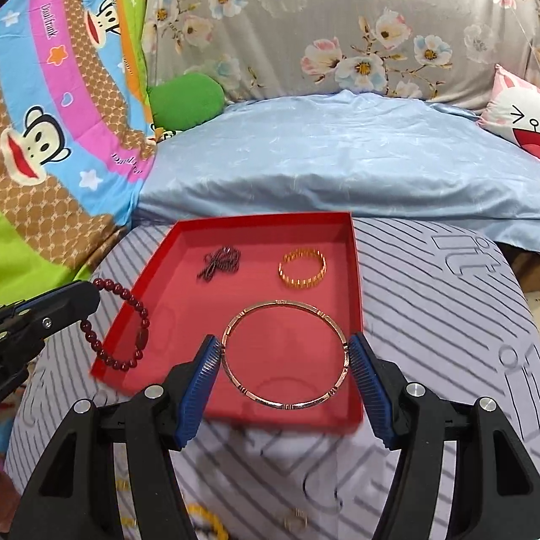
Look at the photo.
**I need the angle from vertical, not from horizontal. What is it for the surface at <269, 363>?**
88°

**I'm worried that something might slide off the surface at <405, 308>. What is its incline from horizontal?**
0°

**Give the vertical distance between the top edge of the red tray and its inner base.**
4.2 cm

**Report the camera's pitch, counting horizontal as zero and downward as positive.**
43°

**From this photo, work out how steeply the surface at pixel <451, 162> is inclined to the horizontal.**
0°

